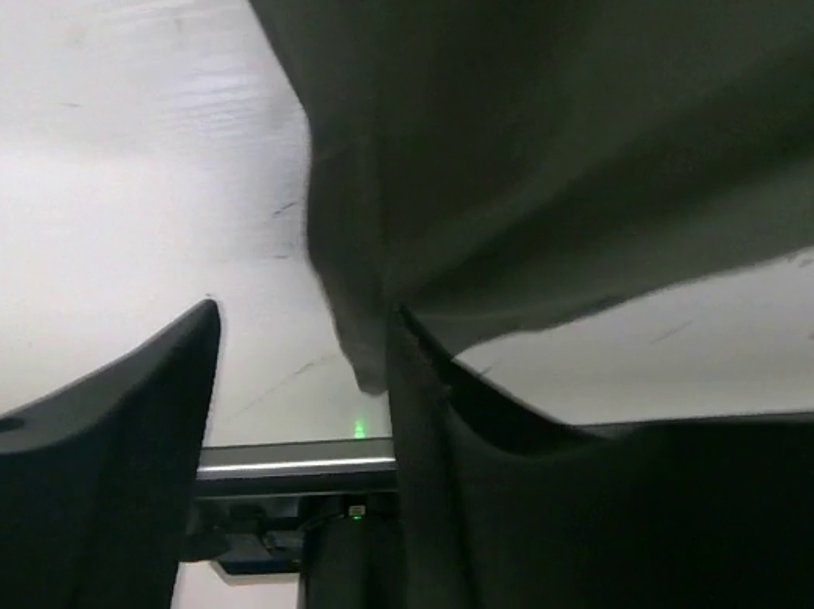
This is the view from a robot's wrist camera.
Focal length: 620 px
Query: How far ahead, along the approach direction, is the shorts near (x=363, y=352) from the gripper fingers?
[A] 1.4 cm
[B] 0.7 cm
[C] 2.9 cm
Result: C
